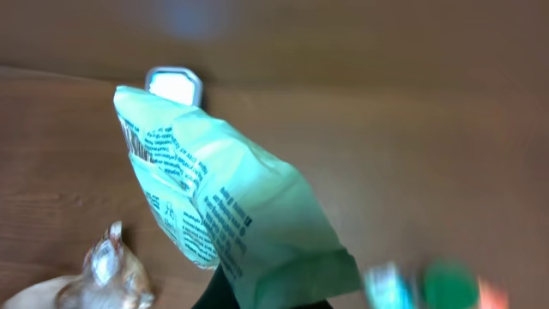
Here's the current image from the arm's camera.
Which is the more faraway one, pixel column 360, row 213 or pixel column 352, row 113?
pixel column 352, row 113
Which is the more faraway one, pixel column 268, row 88 or pixel column 214, row 34?
pixel column 268, row 88
Which is the more faraway one, pixel column 499, row 88 or pixel column 233, row 290?
pixel column 499, row 88
What's the 3D distance pixel column 233, row 290 to pixel column 268, row 88?
0.539 metres
Quick one: depth of pixel column 383, row 136?
0.517 metres
How far apart are pixel column 499, row 88 and pixel column 214, row 34 in real space, point to point?
0.512 metres
